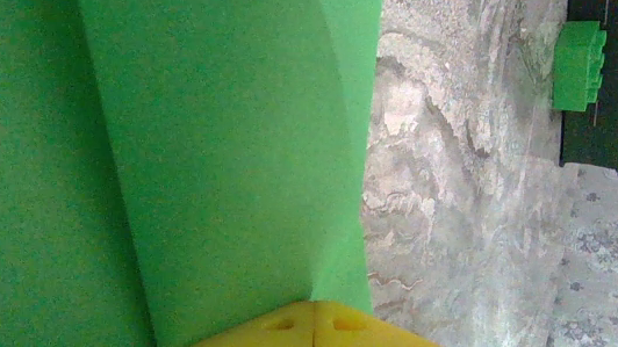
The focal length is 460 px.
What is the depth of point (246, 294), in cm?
7.7
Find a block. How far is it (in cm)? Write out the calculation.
Position in the image: (577, 67)
Edge pixels: (574, 112), (582, 21)
Size in the image = sqrt((582 - 574)**2 + (112 - 21)**2) = 91 px
Physical size ~ 5.7 cm
Depth = focal length * physical size / size in the image = 460 * 5.7 / 91 = 28.8 cm
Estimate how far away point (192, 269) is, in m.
0.068
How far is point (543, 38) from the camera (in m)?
0.250
